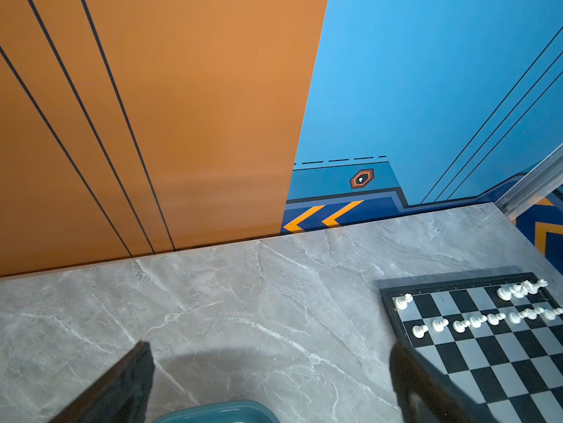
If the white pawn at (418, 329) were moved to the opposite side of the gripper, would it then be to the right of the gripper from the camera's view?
No.

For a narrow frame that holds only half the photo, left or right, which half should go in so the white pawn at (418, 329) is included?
Right.

